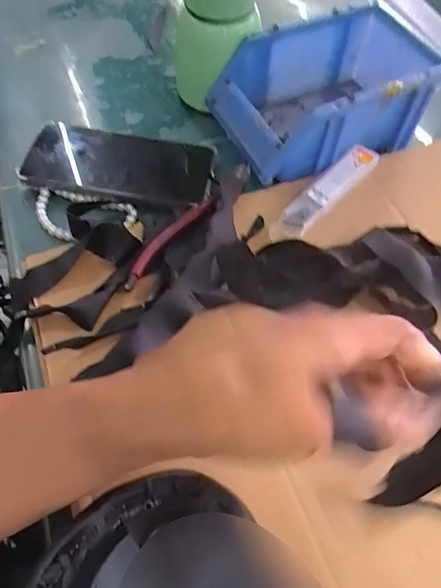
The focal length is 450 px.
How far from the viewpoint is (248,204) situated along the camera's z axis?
0.383m

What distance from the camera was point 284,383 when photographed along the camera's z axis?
17.1cm

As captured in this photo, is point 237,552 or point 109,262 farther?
point 109,262

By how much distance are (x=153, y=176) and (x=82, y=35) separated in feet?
1.149

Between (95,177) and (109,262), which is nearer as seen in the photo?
(109,262)

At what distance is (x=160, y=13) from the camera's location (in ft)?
1.908

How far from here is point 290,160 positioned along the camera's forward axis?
14.76 inches

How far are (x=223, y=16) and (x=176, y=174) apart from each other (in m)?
0.149

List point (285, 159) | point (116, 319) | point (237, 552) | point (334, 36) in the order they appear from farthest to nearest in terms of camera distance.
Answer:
point (334, 36) > point (285, 159) > point (116, 319) > point (237, 552)

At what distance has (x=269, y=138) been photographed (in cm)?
37.2

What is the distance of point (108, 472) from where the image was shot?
0.643ft

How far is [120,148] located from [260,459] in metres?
0.321

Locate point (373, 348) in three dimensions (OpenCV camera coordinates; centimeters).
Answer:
(6.5, 2.3, 19.3)

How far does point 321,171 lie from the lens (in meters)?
0.391

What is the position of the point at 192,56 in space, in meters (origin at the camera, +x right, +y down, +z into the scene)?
(-0.028, -0.233, 0.440)

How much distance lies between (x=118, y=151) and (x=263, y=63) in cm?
15.9

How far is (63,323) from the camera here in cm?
31.2

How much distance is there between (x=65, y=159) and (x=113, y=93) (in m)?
0.134

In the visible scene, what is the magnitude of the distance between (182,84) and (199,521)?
1.384 ft

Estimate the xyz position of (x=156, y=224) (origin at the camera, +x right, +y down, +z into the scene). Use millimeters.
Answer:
(-51, -55, 356)

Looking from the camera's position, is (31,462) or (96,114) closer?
(31,462)

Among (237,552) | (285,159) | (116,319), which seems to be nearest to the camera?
(237,552)

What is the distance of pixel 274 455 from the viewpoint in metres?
0.173
